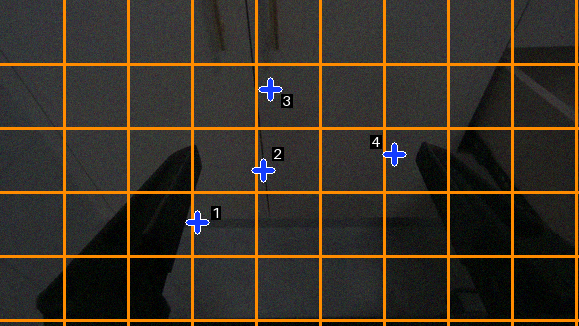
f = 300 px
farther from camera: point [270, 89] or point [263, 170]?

point [263, 170]

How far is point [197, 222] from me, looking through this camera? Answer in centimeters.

82.6

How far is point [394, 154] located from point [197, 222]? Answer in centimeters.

55.2

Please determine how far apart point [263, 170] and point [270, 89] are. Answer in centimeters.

19.3

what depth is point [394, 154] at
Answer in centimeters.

61.0

